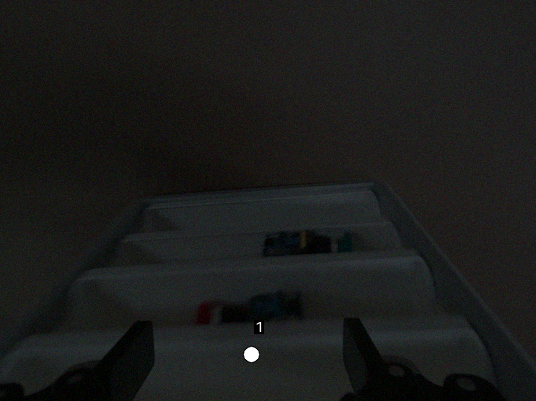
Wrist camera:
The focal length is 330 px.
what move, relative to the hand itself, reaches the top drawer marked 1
Right 0.0 centimeters; down 1.7 centimeters; forward 0.4 centimeters
